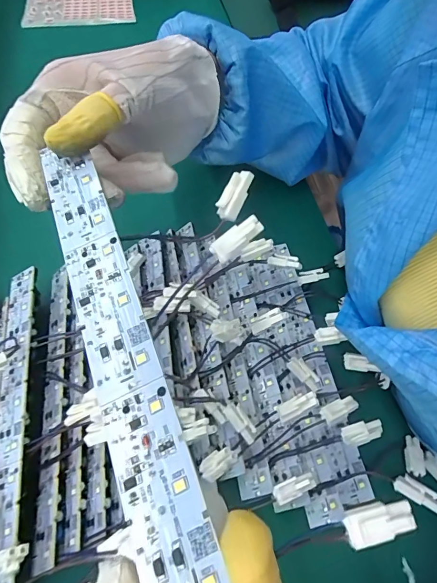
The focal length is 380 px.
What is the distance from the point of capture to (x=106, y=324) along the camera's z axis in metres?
0.148

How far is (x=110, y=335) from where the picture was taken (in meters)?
0.146

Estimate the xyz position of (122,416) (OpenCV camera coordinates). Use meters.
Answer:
(-0.031, 0.040, 0.136)

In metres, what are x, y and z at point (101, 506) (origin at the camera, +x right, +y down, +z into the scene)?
(-0.068, 0.124, 0.253)

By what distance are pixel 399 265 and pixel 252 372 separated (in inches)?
5.54

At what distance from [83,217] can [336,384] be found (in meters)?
0.214

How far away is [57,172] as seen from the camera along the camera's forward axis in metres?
0.178

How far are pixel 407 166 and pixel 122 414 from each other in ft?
0.594

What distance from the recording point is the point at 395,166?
0.199 m

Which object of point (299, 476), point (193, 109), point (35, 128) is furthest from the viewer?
point (299, 476)

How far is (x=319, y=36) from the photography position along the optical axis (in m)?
0.324

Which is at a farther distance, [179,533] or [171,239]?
[171,239]

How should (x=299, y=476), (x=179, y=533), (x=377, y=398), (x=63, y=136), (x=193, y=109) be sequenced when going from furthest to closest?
(x=377, y=398), (x=299, y=476), (x=193, y=109), (x=63, y=136), (x=179, y=533)

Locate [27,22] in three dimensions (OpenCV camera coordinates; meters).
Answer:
(-0.266, -0.375, 0.490)

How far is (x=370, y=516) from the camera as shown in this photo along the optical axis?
0.496 ft

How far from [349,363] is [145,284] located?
0.168m

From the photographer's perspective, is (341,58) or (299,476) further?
(341,58)

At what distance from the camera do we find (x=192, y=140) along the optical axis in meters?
0.246

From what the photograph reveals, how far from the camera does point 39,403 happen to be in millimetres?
285

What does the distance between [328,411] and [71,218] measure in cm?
19.2

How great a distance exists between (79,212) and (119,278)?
39 mm

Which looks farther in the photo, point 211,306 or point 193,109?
point 211,306

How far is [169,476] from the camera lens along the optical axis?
0.127 m
